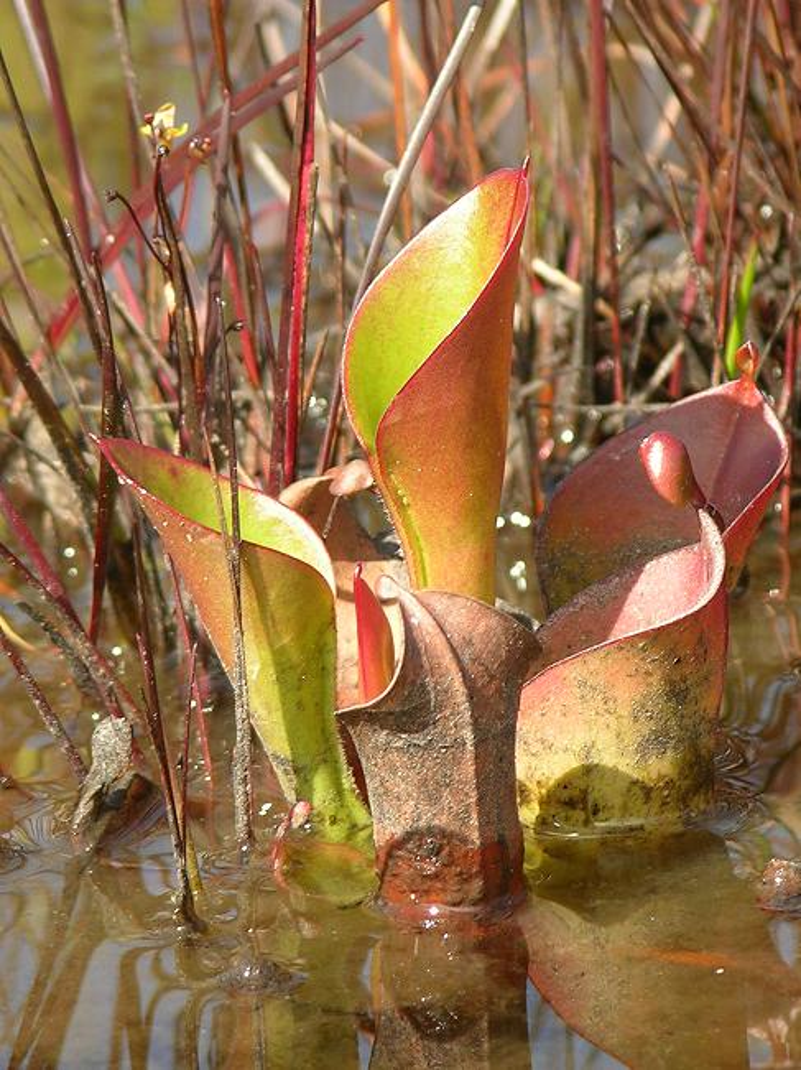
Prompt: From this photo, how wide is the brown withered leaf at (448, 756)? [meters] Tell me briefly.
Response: roughly 0.034 m

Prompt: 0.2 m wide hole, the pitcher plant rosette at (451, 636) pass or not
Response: yes

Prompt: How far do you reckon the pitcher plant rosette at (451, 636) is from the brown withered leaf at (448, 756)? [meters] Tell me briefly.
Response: Roughly 0.030 m in a straight line.

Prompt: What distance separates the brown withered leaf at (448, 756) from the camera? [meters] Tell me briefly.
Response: Approximately 0.521 m.

